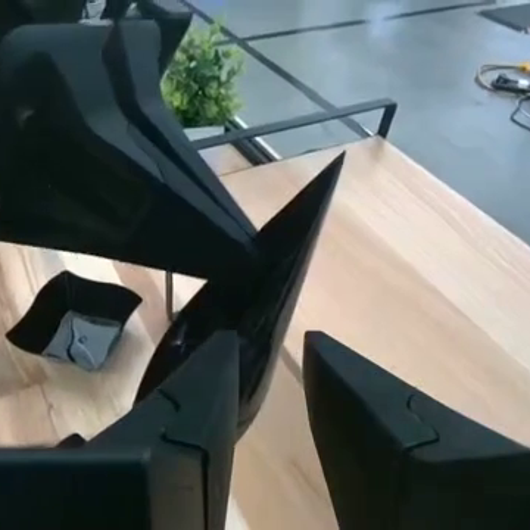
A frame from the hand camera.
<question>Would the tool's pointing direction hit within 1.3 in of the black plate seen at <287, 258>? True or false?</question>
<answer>True</answer>
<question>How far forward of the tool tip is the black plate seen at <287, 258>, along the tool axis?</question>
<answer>1.2 cm</answer>
